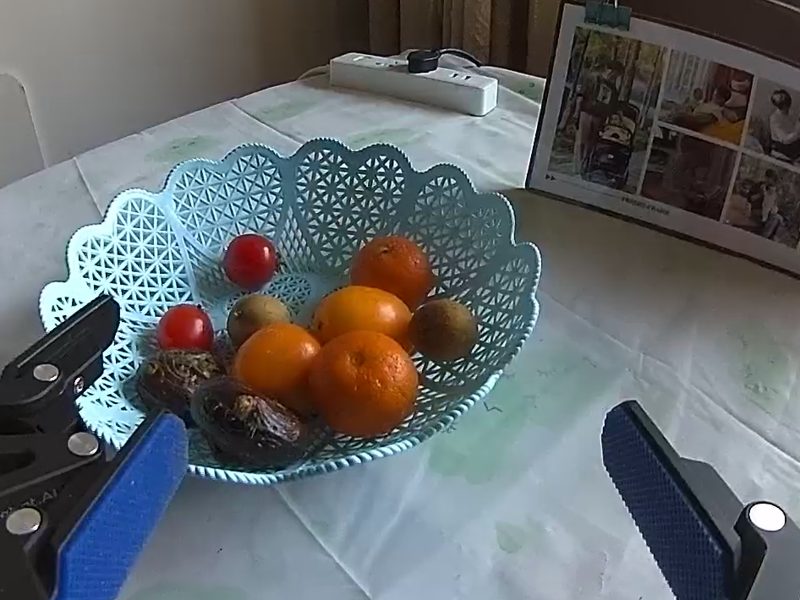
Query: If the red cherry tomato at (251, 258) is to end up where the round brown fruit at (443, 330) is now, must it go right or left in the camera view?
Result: Right.
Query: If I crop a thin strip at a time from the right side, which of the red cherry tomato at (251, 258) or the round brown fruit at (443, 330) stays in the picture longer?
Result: The red cherry tomato.
